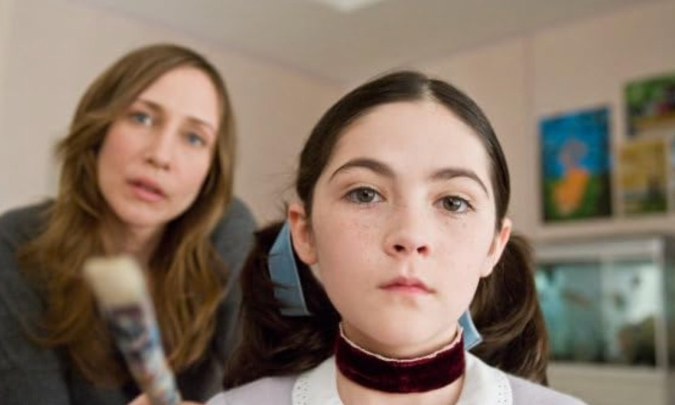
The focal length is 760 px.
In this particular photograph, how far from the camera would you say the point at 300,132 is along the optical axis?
3.84 m

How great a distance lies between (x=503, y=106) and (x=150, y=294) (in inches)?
93.7

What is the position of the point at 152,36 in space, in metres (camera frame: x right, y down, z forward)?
(-0.78, -0.70, 3.24)

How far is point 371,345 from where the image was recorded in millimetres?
739

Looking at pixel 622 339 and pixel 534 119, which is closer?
pixel 622 339

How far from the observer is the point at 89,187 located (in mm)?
1243

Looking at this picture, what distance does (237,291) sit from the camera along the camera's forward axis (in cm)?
128

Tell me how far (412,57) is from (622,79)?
3.18 feet

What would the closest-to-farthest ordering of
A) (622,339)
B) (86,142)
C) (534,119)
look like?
1. (86,142)
2. (622,339)
3. (534,119)

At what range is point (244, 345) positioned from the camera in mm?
909

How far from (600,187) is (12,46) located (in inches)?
90.4

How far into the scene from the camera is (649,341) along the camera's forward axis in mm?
2668

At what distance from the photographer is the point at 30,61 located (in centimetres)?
286

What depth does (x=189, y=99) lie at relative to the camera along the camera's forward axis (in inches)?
48.2

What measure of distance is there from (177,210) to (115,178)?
110 millimetres

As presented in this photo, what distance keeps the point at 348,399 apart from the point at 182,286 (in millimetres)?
562

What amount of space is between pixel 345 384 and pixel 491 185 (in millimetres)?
246

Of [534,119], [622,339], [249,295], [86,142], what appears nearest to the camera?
[249,295]

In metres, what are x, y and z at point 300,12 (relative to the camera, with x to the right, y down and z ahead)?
(-0.15, -0.78, 3.12)

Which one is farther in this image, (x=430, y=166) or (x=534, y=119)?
(x=534, y=119)

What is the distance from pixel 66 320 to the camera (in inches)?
46.4

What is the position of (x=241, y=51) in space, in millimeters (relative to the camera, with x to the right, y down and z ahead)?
(-449, -704, 3557)

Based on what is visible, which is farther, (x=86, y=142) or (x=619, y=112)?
(x=619, y=112)
